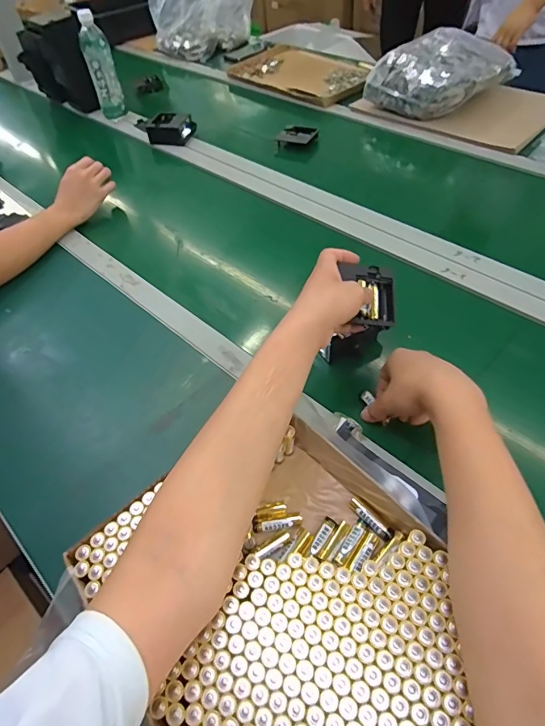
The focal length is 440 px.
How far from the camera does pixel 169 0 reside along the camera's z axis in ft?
4.59

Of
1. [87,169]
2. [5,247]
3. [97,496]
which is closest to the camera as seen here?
[97,496]

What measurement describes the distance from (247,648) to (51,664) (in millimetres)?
146

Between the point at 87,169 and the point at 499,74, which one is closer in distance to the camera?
the point at 87,169

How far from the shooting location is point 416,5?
204.9 centimetres

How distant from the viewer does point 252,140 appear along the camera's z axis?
1.34 meters

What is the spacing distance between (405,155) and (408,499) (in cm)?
92.3

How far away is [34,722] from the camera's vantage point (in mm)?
229

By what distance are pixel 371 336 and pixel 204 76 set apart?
4.184ft

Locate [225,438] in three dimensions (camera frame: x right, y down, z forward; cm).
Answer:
(-4.0, 6.5, 37.4)

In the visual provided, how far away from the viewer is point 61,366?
62.0 centimetres

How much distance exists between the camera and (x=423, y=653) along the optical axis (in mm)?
329

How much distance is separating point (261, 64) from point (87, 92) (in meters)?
0.52

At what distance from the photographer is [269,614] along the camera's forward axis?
355 millimetres

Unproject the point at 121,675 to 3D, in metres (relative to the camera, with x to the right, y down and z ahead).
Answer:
(-0.091, 0.188, 0.261)

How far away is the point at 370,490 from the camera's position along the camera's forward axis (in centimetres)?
42.8

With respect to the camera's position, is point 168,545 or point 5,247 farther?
point 5,247

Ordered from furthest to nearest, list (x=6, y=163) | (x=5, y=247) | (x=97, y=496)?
1. (x=6, y=163)
2. (x=5, y=247)
3. (x=97, y=496)

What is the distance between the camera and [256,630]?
13.72 inches

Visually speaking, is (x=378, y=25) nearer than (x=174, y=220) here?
No

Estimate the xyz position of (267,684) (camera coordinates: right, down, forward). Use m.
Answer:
(-0.004, 0.241, 0.325)

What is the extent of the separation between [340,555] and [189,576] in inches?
6.23

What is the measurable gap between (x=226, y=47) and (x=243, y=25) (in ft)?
0.36
